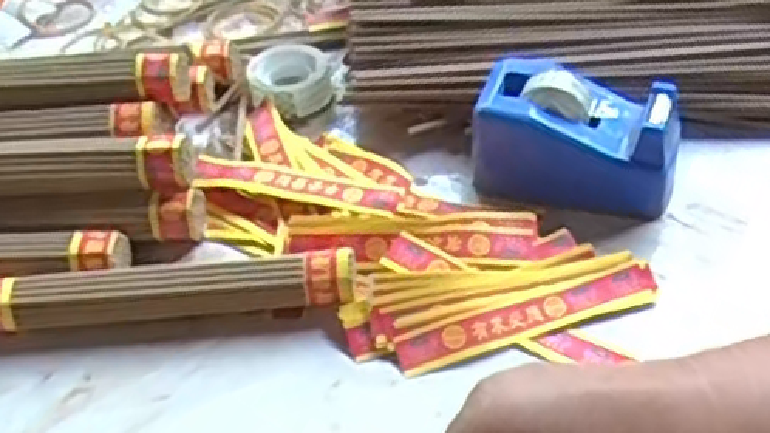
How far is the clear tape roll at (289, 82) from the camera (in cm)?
57.8
